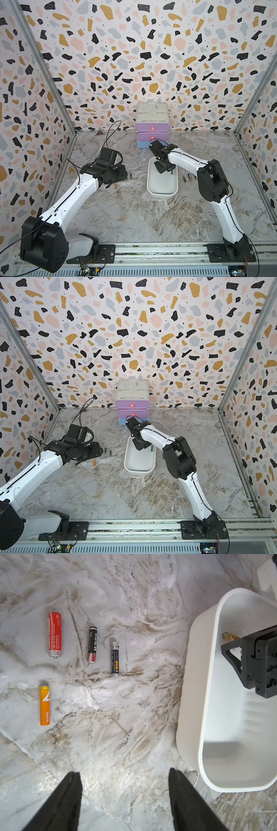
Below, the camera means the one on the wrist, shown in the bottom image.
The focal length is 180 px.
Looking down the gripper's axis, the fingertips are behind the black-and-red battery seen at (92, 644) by 15.4 cm.
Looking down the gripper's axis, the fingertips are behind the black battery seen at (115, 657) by 15.7 cm.
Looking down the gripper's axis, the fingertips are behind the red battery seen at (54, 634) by 14.1 cm.
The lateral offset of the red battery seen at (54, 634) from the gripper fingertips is 8.1 cm to the left.
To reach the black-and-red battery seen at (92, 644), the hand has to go left.
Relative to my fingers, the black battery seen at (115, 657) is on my left.
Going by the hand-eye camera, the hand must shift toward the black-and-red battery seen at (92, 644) up.
